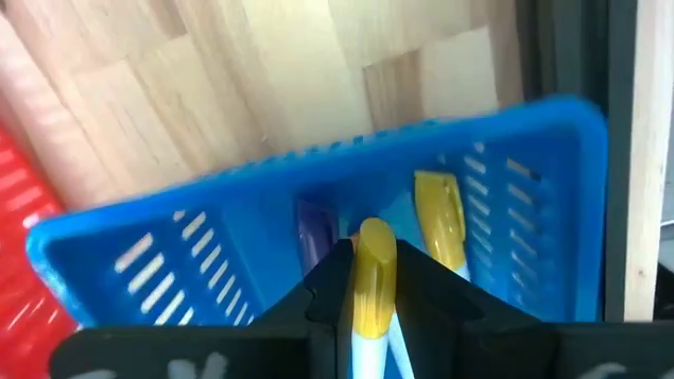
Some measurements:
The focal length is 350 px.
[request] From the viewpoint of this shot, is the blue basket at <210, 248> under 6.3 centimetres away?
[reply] no
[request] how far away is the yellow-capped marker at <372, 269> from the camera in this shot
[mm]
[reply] approx. 95 millimetres
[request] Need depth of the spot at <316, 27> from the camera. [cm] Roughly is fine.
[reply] approx. 10 centimetres
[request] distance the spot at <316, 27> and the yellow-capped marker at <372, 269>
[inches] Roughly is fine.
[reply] approx. 3 inches
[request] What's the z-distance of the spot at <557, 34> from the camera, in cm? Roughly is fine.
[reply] approx. 8 centimetres
